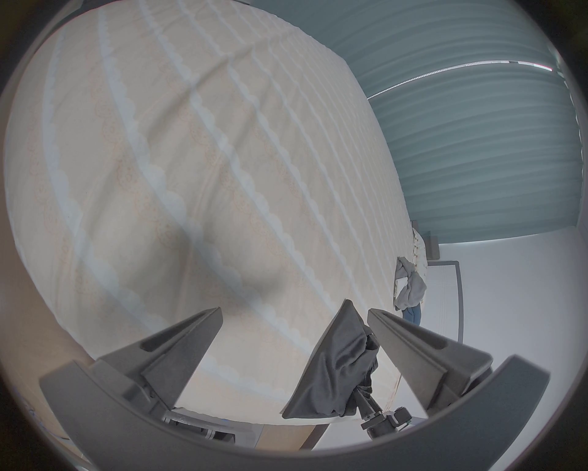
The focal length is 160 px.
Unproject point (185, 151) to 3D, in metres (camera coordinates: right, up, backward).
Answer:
(-0.096, 0.075, -0.115)

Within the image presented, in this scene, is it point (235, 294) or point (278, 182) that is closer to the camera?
point (235, 294)

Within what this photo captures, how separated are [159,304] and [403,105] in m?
1.648

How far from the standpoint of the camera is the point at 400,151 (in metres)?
1.131

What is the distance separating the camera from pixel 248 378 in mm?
131

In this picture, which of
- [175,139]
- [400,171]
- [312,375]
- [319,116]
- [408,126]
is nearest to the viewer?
[175,139]

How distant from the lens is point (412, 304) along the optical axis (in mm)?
535

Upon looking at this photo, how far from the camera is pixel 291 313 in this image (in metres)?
0.185

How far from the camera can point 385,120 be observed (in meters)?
1.028

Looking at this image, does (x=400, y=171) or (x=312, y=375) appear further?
(x=400, y=171)

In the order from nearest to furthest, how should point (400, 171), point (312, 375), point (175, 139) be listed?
point (175, 139)
point (312, 375)
point (400, 171)

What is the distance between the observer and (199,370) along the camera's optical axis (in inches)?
3.96

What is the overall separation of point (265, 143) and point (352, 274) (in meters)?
0.274

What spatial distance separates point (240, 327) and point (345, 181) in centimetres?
31.7

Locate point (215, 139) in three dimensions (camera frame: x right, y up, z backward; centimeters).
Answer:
(-7.8, 9.6, -13.5)

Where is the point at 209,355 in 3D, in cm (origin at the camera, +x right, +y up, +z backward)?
(-7.4, -10.6, -11.1)

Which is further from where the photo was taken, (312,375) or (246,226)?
(312,375)

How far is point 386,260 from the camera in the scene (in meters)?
0.504

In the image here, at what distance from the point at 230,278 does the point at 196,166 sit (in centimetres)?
10.6

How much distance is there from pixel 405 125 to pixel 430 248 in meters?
1.306

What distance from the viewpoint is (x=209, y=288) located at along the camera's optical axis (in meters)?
0.123

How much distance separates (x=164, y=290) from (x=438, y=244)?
2277 mm

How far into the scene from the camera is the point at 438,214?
1.283m
